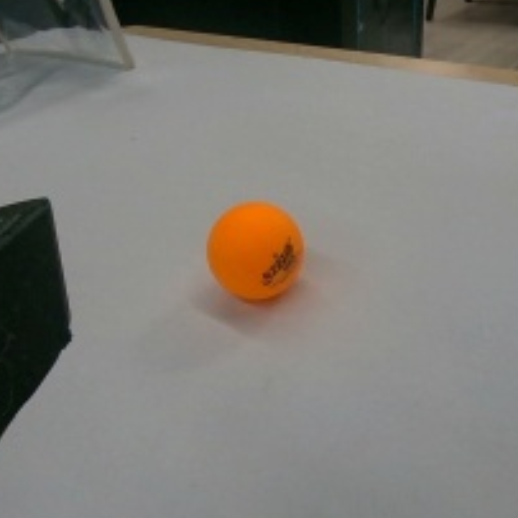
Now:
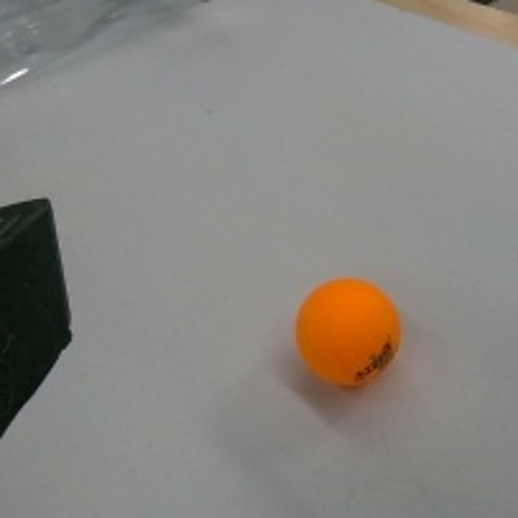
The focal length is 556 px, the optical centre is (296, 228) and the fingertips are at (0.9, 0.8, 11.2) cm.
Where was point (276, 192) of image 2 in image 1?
[196, 185]
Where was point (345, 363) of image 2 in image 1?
[251, 265]
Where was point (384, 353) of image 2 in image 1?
[286, 253]
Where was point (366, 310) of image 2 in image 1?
[266, 219]
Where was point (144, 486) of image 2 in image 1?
[69, 404]
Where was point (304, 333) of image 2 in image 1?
[214, 252]
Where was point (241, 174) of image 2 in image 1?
[163, 177]
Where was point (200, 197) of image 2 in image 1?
[124, 197]
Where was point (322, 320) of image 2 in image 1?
[227, 233]
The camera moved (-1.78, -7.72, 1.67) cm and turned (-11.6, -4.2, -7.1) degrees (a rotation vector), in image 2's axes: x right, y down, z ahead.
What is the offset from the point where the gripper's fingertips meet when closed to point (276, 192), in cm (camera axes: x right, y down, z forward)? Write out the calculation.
Same point in image 1: (196, 185)
Lens distortion: small
Without the rotation = (196, 185) rotated by (11.6, 4.2, 7.1) degrees = (248, 60)
Disparity in y = 60 - 192 = -132 px
Pixels from centre = 60 - 228 = -168 px
Depth = (focal length · move down - pixels from centre · move ahead) / disparity = (556 · (-7.72) - (-168) · 1.67) / (-132) = (-4292.32 - (-280.56)) / (-132) = -4011.76 / (-132) = 30.4 cm
Right of the camera = (x - centre x) · depth / focal length = (276 - 296) · 30.4 / 556 = -1.1 cm
Down from the camera = (y - centre y) · depth / focal length = (192 - 228) · 30.4 / 556 = -2.0 cm
From the fingertips = (right, down, depth) - fingertips = (-1.1, -2.0, 30.4) - (0.9, 0.8, 11.2) = (-2.0, -2.8, 19.2) cm
Between the fingers? no
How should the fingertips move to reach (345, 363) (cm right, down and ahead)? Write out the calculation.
Same point in image 1: (251, 265)
Lens distortion: small
Without the rotation = (251, 265) rotated by (11.6, 4.2, 7.1) degrees = (294, 149)
Disparity in y = 149 - 363 = -214 px
Pixels from centre = 149 - 228 = -79 px
Depth = (focal length · move down - pixels from centre · move ahead) / disparity = (556 · (-7.72) - (-79) · 1.67) / (-214) = (-4292.32 - (-131.93)) / (-214) = -4160.39 / (-214) = 19.4 cm
Right of the camera = (x - centre x) · depth / focal length = (345 - 296) · 19.4 / 556 = 1.7 cm
Down from the camera = (y - centre y) · depth / focal length = (363 - 228) · 19.4 / 556 = 4.7 cm
From the fingertips = (right, down, depth) - fingertips = (1.7, 4.7, 19.4) - (0.9, 0.8, 11.2) = (0.8, 3.9, 8.2) cm
Between the fingers? no
